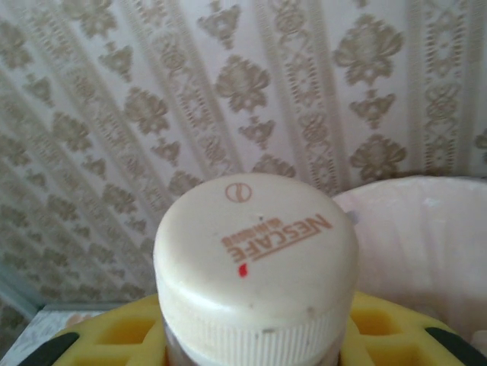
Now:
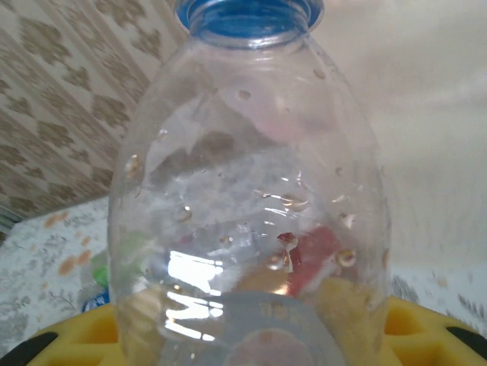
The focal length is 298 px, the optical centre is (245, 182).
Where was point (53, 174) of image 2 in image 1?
[88, 279]
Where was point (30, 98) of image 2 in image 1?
[92, 228]
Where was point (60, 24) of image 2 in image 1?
[136, 193]
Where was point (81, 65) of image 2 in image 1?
[143, 219]
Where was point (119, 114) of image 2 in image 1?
hidden
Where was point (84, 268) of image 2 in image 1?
out of view
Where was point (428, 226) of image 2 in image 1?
out of view
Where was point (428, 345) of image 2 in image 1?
on the gripper
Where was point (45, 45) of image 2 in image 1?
[119, 202]
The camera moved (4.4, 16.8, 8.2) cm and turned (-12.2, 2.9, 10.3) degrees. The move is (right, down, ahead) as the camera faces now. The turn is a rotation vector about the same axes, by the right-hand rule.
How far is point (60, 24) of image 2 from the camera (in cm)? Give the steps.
In image 1: (136, 193)
Lens distortion: small
Without the rotation = (136, 193) rotated by (12.2, -2.9, -10.3) degrees = (116, 150)
Parallax in y = 150 - 24 = 126 px
Pixels from centre = 150 - 182 = -32 px
Depth = (focal length * move down - pixels from centre * move ahead) / parallax = (298 * 16.8 - (-32) * 8.2) / 126 = (5006.4 - (-262.4)) / 126 = 5268.8 / 126 = 41.8 cm
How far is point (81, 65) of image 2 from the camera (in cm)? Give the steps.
In image 1: (143, 219)
Lens distortion: small
Without the rotation = (143, 219) rotated by (12.2, -2.9, -10.3) degrees = (130, 175)
Parallax in y = 175 - 65 = 110 px
Pixels from centre = 175 - 182 = -7 px
Depth = (focal length * move down - pixels from centre * move ahead) / parallax = (298 * 16.8 - (-7) * 8.2) / 110 = (5006.4 - (-57.4)) / 110 = 5063.8 / 110 = 46.0 cm
